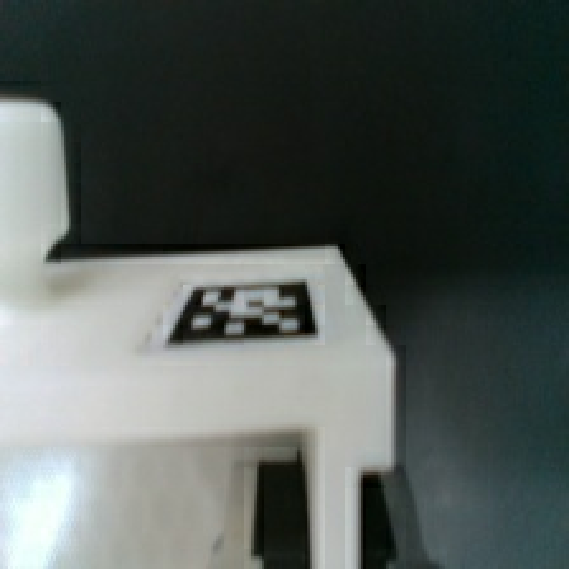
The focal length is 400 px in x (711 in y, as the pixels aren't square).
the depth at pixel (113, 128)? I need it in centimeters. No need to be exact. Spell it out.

Nine centimetres.

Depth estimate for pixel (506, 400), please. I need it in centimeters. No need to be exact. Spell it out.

Ten centimetres.

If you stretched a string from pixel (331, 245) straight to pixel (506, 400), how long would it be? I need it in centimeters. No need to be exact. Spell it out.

Five centimetres.

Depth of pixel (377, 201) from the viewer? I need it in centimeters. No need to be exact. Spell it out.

Nine centimetres.

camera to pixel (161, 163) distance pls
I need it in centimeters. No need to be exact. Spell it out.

Nine centimetres.

